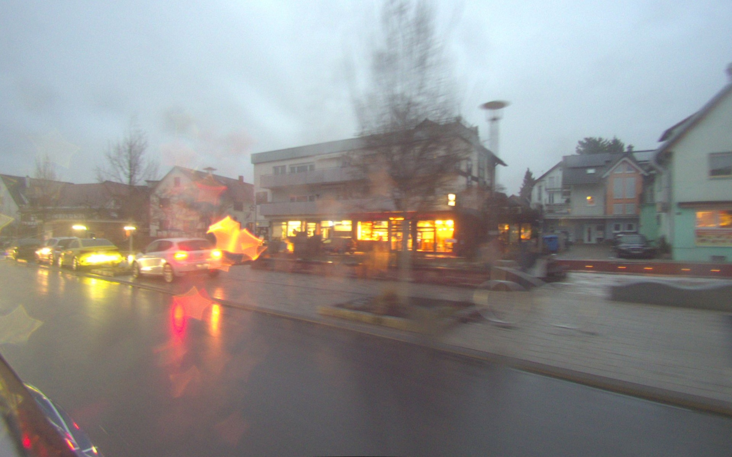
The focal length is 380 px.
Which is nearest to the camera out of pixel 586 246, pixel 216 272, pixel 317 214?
pixel 216 272

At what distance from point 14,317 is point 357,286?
23.8 ft

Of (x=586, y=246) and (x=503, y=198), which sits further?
(x=586, y=246)

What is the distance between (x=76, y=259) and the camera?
17091 millimetres

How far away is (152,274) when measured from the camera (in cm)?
1309

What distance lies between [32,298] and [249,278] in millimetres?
5745

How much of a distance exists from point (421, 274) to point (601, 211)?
37.6 metres

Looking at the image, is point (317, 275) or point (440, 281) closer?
point (440, 281)

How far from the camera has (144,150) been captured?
53.8 ft

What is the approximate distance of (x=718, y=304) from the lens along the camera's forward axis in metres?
6.95

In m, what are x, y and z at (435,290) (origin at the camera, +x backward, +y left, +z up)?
(-10.47, -2.08, -1.69)

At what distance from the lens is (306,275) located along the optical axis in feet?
45.6

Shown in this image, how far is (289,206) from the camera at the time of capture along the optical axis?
122ft

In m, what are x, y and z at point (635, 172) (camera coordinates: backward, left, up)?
(-38.43, -27.78, 5.34)

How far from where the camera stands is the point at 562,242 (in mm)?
29315

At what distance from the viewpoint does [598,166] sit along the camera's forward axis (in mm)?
41776

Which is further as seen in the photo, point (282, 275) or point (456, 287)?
point (282, 275)

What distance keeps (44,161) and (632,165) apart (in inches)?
1976

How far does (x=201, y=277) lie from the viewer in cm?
1285

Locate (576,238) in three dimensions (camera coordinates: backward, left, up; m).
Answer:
(-41.74, -23.73, -1.20)

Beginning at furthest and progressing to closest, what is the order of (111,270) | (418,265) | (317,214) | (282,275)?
(317,214) → (111,270) → (282,275) → (418,265)

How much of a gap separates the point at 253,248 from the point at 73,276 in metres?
8.87

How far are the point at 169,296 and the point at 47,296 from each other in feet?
10.0
